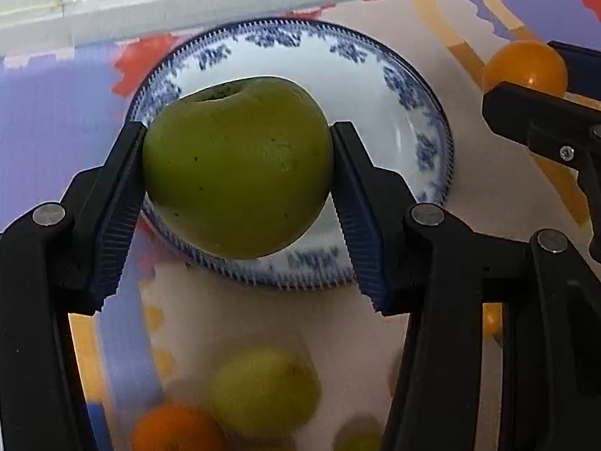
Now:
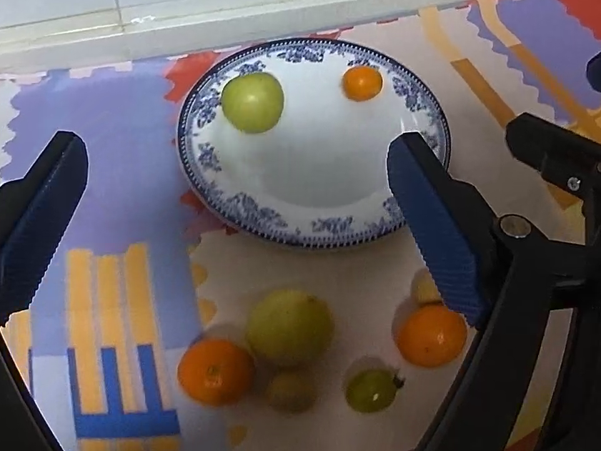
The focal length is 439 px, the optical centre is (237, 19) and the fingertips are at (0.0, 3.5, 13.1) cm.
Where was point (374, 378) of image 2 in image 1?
[367, 444]
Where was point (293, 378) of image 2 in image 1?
out of view
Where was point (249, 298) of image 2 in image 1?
[214, 351]
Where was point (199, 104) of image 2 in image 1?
[150, 100]
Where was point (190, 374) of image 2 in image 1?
[149, 450]
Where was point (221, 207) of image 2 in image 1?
[176, 237]
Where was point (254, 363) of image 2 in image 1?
[223, 433]
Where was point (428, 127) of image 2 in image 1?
[426, 129]
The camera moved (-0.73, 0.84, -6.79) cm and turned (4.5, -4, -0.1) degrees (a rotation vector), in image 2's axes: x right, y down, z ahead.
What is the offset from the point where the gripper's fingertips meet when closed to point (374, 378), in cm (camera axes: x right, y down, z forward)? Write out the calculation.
Match in image 1: (367, 444)
Lens distortion: too large to triangulate
Estimated depth: about 16.7 cm
Right of the camera: about 7.3 cm
Down from the camera: about 19.1 cm
Offset = (right, down, depth) - fingertips = (7.3, 19.1, 16.7) - (0.0, 3.5, 13.1) = (7.3, 15.6, 3.6) cm
If I closed now, would that point be between the fingertips? no
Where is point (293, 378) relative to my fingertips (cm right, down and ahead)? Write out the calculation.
Match in image 1: out of view, so can't triangulate
Estimated depth: about 17.3 cm
Right of the camera: about 3.0 cm
Down from the camera: about 18.9 cm
Offset = (right, down, depth) - fingertips = (3.0, 18.9, 17.3) - (0.0, 3.5, 13.1) = (3.0, 15.4, 4.2) cm
If I closed now, would that point be between the fingertips? no
